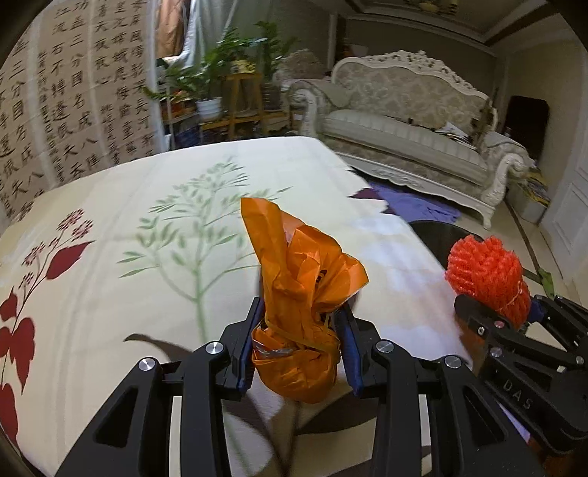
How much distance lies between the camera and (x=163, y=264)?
0.588 feet

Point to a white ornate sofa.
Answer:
[410,116]

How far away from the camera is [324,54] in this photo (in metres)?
3.531

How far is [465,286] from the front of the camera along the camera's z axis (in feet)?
0.394

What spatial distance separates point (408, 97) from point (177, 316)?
7.392 ft

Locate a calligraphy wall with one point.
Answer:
[68, 105]

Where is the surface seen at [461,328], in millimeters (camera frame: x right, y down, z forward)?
(131, 69, 137)

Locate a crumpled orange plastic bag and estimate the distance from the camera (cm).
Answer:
(301,293), 8.2 cm

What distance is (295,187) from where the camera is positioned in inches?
11.05

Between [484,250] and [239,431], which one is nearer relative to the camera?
[239,431]

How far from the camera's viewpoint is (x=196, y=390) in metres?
0.053

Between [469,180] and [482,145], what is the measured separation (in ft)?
1.306

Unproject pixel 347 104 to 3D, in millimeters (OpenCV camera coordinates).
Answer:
(479, -1222, 1818)

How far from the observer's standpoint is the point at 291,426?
0.310 ft

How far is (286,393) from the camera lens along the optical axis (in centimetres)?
7.7

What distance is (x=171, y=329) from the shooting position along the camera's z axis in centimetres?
13.5

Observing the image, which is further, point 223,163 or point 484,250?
point 223,163

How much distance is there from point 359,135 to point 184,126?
119.7cm

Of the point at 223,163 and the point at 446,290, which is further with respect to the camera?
the point at 223,163

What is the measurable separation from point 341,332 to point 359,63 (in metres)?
2.496
